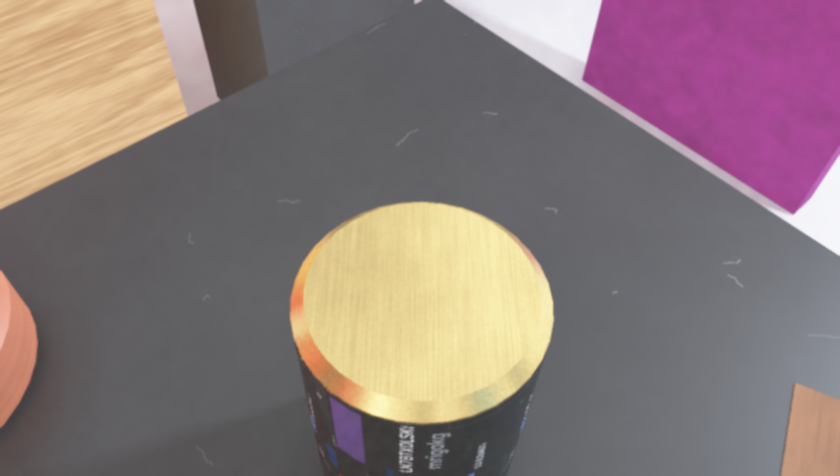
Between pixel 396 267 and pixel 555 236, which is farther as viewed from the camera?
pixel 555 236

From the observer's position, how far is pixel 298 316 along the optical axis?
196mm

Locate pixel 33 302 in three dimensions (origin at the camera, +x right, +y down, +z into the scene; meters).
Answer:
(-0.175, 0.029, 0.325)

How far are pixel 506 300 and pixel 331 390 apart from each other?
0.053 m

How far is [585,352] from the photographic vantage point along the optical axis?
316mm

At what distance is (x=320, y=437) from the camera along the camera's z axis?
0.228 meters

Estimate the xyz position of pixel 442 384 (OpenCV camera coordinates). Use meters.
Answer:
(0.006, 0.037, 0.183)

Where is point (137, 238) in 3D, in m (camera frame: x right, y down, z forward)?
(-0.137, 0.000, 0.349)

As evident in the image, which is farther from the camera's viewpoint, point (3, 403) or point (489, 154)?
point (489, 154)

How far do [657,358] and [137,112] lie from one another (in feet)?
3.585

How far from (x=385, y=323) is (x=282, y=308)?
0.143m

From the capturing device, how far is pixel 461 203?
0.368m

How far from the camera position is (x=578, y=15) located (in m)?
1.936

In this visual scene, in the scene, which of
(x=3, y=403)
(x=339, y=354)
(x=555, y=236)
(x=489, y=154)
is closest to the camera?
(x=339, y=354)

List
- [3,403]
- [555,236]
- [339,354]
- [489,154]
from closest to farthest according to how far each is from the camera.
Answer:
1. [339,354]
2. [3,403]
3. [555,236]
4. [489,154]

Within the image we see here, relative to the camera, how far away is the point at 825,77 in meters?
1.297

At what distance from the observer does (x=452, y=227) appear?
0.706 ft

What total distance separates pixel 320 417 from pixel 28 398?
0.158 meters

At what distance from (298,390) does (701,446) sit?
16.6cm

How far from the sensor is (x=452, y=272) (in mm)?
205

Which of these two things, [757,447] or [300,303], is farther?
[757,447]

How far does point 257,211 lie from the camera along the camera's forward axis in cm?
36.2

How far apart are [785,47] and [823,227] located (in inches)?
15.74
